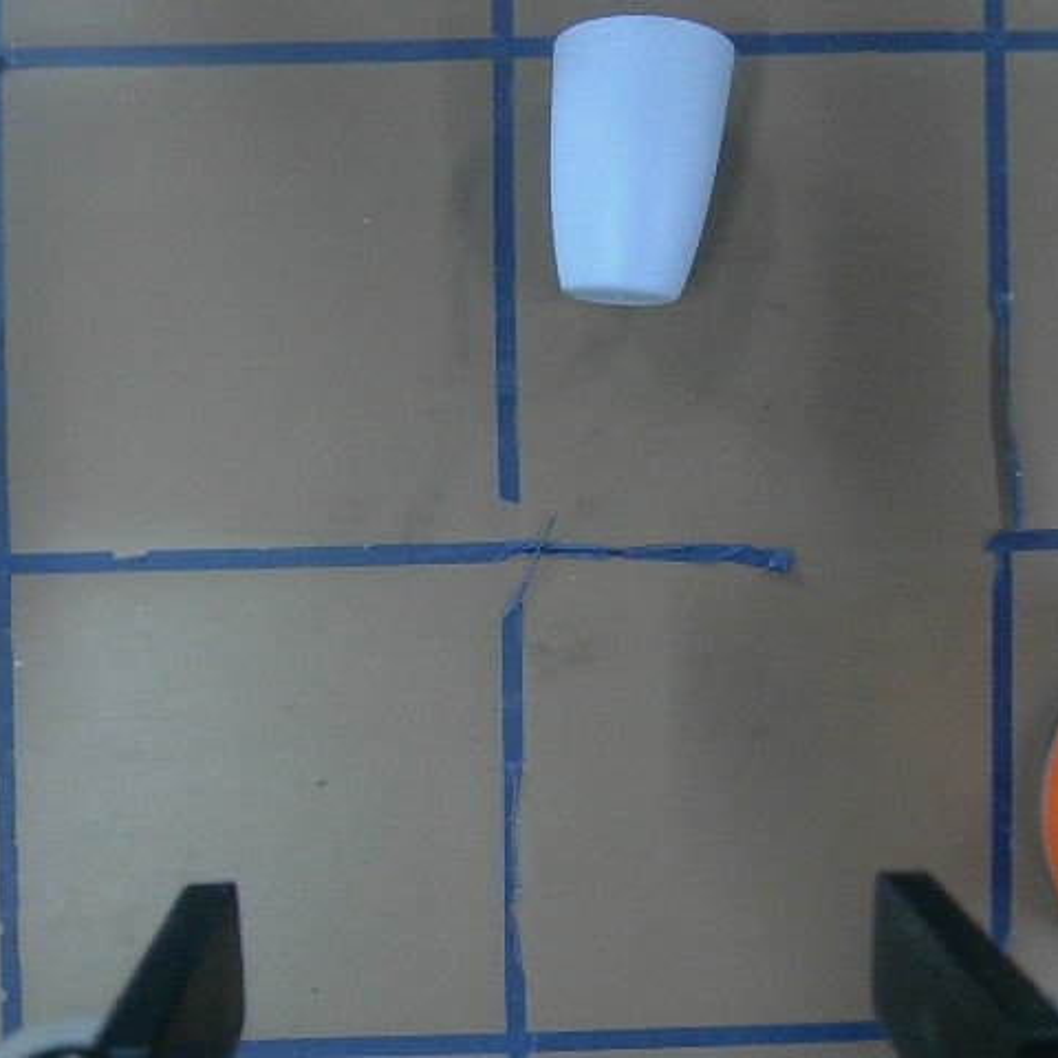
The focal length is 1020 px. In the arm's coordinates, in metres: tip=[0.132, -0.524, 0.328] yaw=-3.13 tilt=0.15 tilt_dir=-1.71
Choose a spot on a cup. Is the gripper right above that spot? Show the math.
Cup: pixel (638, 78)
Spot straight below the gripper: (491, 679)
Error right in the image: about 0.061 m
Error up in the image: about 0.248 m
Image right, in the arm's axes = (cos(yaw), sin(yaw)) = (cos(-3.13), sin(-3.13)) = (-1.000, -0.012)
Image up, in the arm's axes = (-sin(yaw), cos(yaw)) = (0.012, -1.000)
Move = error right * image right + error up * image up = 0.061 * (-1.000, -0.012) + 0.248 * (0.012, -1.000) = (-0.058, -0.249) m
New position = tip + move = (0.132, -0.524) + (-0.058, -0.249) = (0.074, -0.773) m
Distance to move = sqrt((-0.058)^2 + (-0.249)^2) = 0.256 m
Lined up (within 0.02 m)? 0.256 >= 0.02, so no
